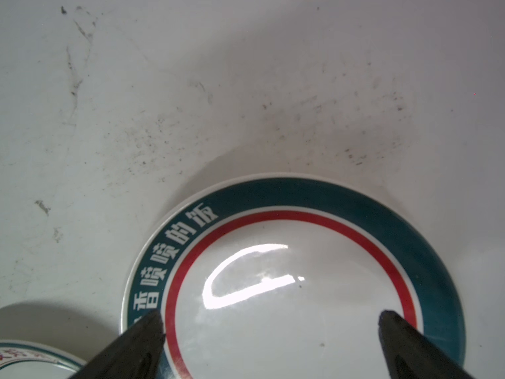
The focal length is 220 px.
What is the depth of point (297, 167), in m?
0.119
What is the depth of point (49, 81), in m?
0.122
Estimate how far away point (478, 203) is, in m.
0.114
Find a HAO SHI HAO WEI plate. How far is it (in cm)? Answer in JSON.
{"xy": [272, 269], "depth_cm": 13.1}
